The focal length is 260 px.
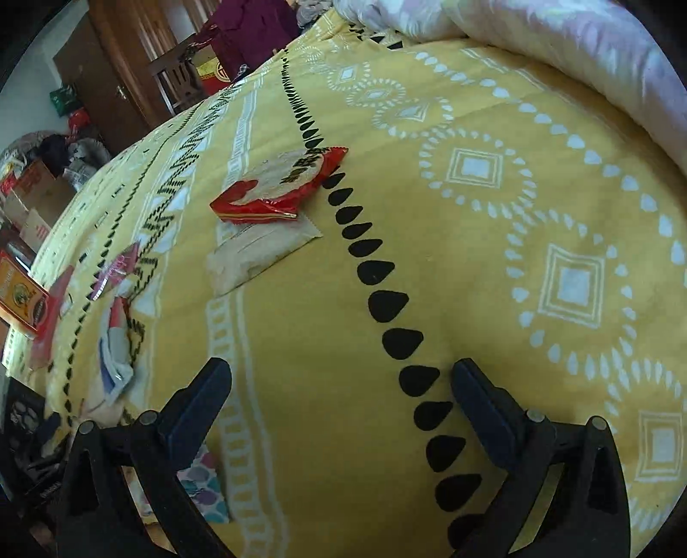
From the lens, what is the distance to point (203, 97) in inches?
47.34

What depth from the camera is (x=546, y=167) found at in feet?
0.399

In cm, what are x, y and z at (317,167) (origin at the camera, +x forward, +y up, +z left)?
(16.1, 7.8, 1.7)

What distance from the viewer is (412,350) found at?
0.333 ft

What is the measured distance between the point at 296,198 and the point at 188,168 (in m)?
0.257

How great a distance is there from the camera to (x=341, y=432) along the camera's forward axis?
9.1cm

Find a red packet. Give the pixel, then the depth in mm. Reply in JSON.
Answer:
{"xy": [279, 187], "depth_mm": 155}

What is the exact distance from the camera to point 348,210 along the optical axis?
0.490ft

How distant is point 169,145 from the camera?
1.375 feet

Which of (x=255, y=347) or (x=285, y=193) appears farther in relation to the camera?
(x=285, y=193)

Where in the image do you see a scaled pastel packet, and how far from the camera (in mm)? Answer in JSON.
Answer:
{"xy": [204, 485], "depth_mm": 76}

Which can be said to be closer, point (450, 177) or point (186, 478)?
point (186, 478)

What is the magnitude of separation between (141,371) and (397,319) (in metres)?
0.158

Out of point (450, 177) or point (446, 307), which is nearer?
point (446, 307)

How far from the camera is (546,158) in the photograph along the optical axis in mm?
124

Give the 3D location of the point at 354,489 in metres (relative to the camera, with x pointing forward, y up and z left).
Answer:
(0.075, -0.075, -0.005)

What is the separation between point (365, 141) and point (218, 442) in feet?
0.683

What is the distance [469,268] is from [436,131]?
0.387 feet

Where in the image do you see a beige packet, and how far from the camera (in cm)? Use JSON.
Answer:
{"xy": [258, 253], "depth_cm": 14.7}

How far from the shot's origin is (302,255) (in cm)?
14.4
